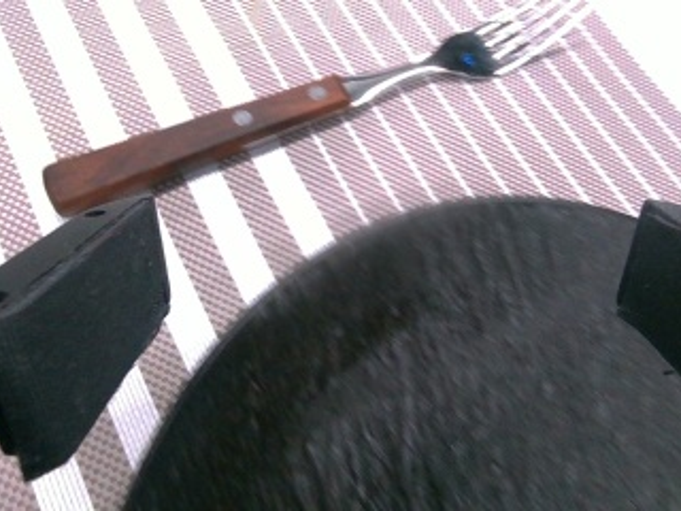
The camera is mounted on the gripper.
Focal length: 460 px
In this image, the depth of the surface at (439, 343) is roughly 4.9 in.
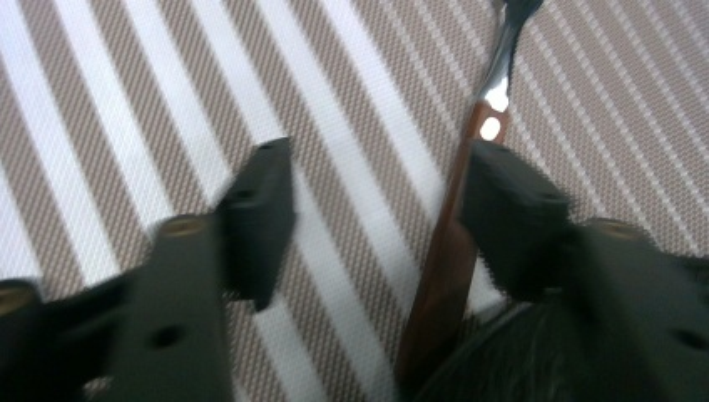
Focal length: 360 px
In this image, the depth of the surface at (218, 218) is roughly 3.1 in.
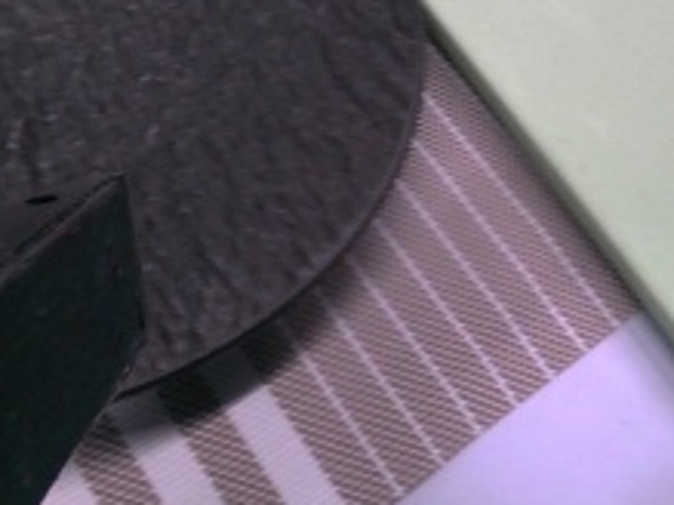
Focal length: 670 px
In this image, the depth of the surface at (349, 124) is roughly 7.1 in.
